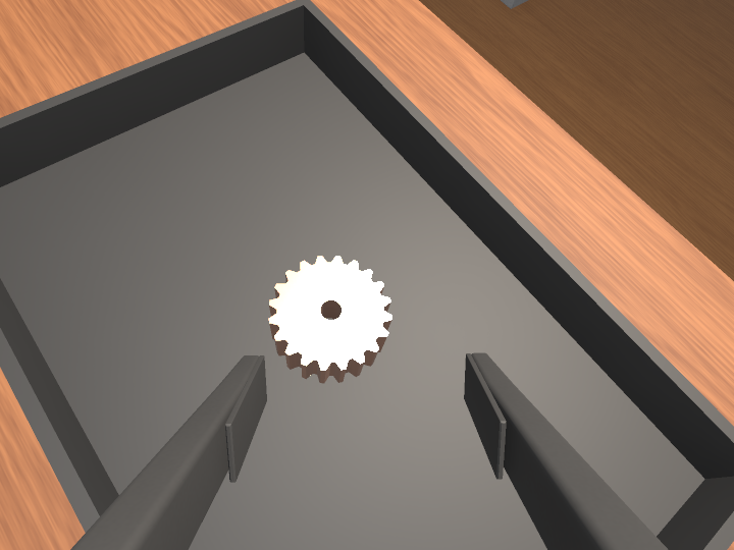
Along the gripper's pointing direction, the tray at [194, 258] lies ahead of the fingertips by 3 inches.
In the end effector's own frame, reaching the point at [121, 220] takes a move of 4 inches left, 1 inch up and 3 inches forward.
To center the point at [722, 486] on the tool axis, the gripper moves 5 inches right and 2 inches down.
Aligning the fingers with the point at [67, 40], as seen in the wrist camera, takes a vertical move of 4 inches up.
Compared with the jaws, the tray is off to the left.
To aim directly at the tray, the end effector must shift, in its own camera frame, up.
